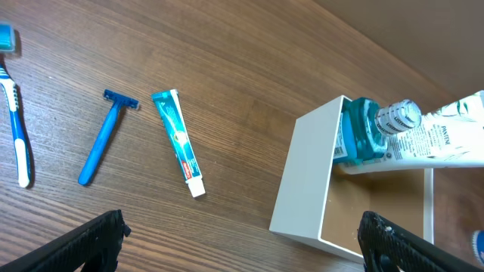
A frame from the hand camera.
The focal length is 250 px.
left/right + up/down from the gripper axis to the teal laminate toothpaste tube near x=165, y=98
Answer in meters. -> Left: 0.100 meters, down: 0.024 meters.
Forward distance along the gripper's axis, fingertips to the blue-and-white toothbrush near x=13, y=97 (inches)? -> 6.9 inches.
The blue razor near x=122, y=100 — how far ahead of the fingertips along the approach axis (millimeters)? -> 213 millimeters.
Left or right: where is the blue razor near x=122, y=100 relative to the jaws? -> Left.
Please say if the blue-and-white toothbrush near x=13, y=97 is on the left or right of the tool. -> Left.
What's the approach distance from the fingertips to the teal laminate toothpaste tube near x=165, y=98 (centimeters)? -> 23.8 centimeters.
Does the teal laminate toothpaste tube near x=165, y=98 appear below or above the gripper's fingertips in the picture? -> Above.
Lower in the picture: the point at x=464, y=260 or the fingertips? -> The point at x=464, y=260.
